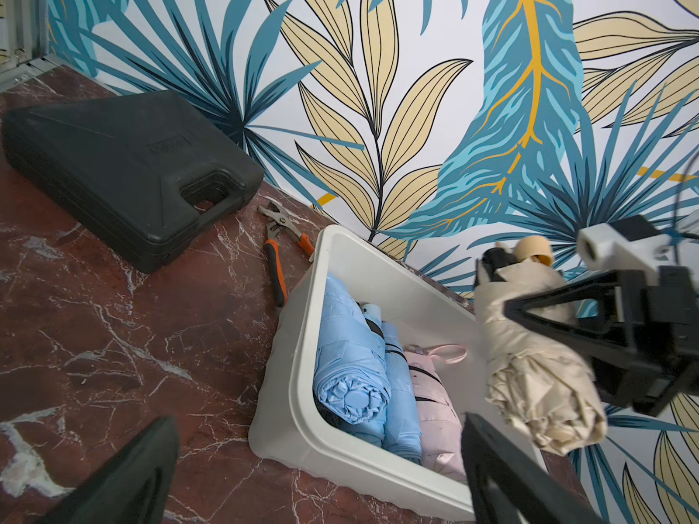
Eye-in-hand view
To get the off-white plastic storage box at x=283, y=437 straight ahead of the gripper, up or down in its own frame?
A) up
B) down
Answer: B
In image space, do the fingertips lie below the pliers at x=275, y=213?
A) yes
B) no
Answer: A
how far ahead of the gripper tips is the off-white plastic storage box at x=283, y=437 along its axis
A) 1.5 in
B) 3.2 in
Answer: B
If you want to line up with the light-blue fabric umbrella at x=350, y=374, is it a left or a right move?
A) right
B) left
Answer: A
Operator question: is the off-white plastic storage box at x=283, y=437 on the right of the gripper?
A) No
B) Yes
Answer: A
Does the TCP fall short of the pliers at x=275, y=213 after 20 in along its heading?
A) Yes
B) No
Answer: B
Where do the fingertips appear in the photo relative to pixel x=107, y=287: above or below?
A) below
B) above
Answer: A
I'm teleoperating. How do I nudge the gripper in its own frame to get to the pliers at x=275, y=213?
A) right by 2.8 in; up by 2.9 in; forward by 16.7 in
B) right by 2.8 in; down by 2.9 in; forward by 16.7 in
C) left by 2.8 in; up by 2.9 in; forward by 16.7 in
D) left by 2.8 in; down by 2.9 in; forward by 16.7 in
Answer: D
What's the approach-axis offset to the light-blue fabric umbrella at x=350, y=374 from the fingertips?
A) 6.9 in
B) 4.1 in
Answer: B
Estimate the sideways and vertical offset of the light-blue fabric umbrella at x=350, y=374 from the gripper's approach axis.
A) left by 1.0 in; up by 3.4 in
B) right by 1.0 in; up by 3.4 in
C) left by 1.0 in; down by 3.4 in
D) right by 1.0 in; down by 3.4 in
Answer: D
